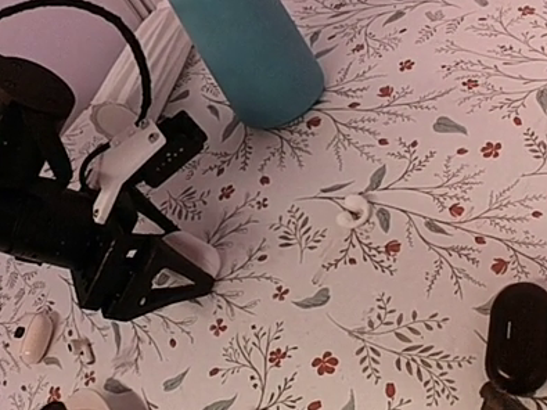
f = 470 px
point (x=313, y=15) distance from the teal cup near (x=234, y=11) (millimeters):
232
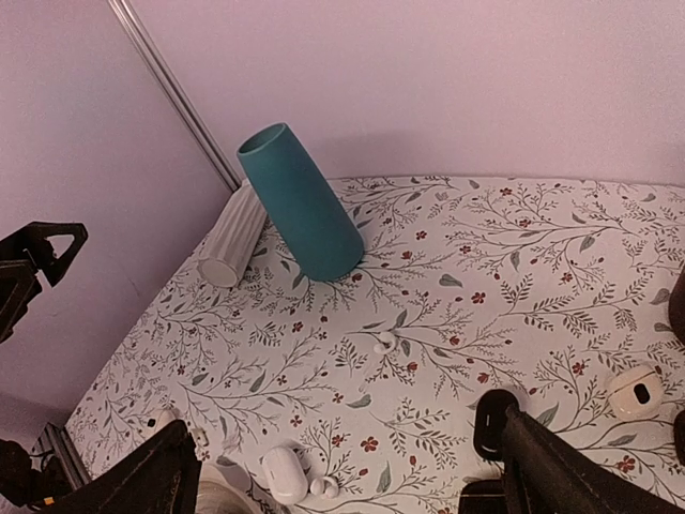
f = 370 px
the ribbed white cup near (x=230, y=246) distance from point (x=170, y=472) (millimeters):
521
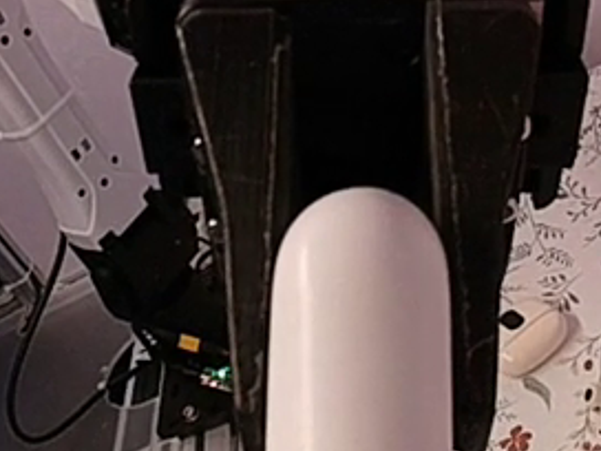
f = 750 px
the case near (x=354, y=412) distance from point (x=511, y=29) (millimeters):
78
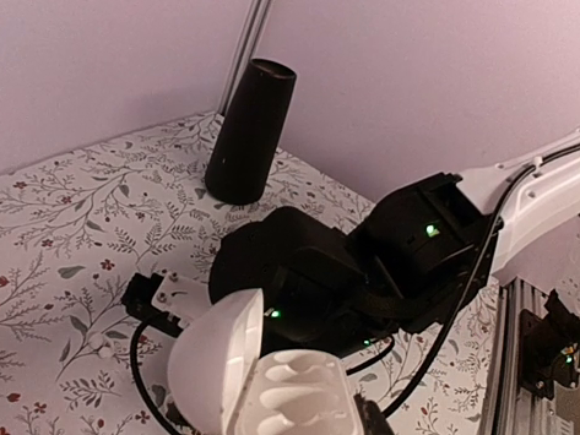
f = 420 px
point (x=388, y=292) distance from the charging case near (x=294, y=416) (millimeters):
191
